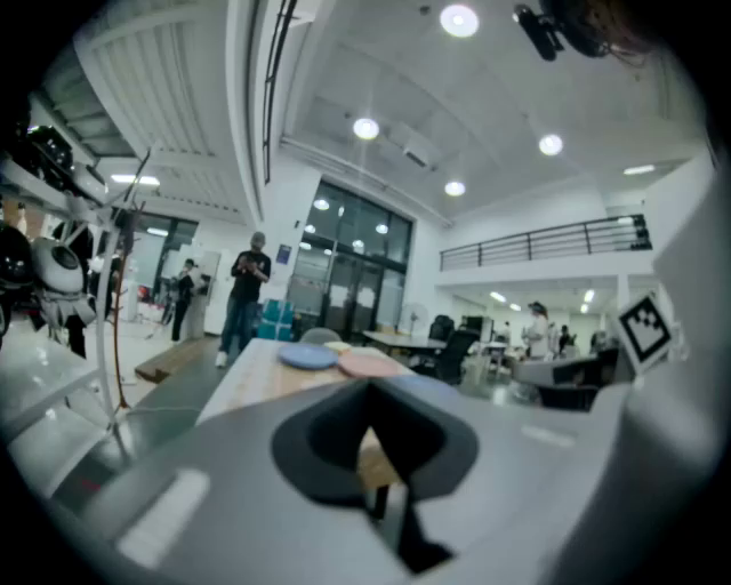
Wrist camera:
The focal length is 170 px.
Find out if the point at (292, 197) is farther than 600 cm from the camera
no
